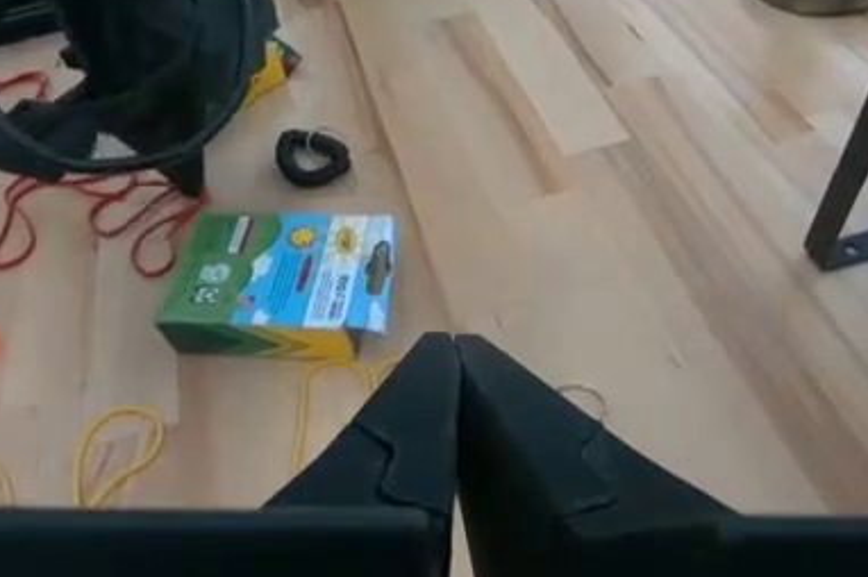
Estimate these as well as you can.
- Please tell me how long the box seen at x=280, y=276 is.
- Roughly 110 mm at its longest.
